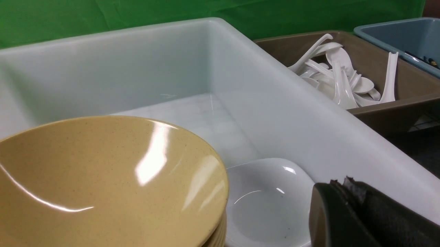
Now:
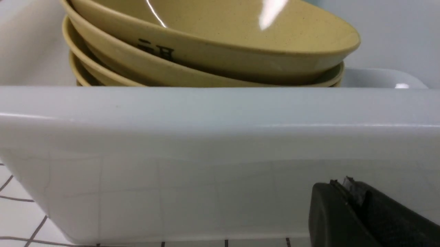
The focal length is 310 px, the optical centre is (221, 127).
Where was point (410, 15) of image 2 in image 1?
[276, 98]
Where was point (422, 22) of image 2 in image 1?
[285, 107]
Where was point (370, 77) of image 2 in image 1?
[254, 166]
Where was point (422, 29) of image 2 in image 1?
[287, 113]
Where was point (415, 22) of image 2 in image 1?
[280, 106]
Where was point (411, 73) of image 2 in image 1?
[289, 148]
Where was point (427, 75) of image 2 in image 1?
[300, 153]
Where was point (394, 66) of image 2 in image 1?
[275, 138]
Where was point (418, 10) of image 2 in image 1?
[280, 96]
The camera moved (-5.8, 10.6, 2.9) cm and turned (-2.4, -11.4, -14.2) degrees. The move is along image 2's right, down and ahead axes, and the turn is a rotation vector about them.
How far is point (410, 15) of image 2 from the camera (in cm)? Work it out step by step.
Same point in image 1: (276, 98)
Lens distortion: small
Without the rotation = (276, 98) rotated by (2.4, 11.4, 14.2) degrees = (350, 106)
Shift in y = 106 − 15 = 91 px
Pixels from centre = 106 − 127 = -21 px
Depth = (focal length × move down − pixels from centre × move ahead) / shift = (310 × 10.6 − (-21) × 2.9) / 91 = (3286 − (-60.9)) / 91 = 3346.9 / 91 = 36.8 cm
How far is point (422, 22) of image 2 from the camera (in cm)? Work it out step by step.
Same point in image 1: (285, 107)
Lens distortion: small
Without the rotation = (285, 107) rotated by (2.4, 11.4, 14.2) degrees = (358, 118)
Shift in y = 118 − 22 = 96 px
Pixels from centre = 118 − 127 = -9 px
Depth = (focal length × move down − pixels from centre × move ahead) / shift = (310 × 10.6 − (-9) × 2.9) / 96 = (3286 − (-26.1)) / 96 = 3312.1 / 96 = 34.5 cm
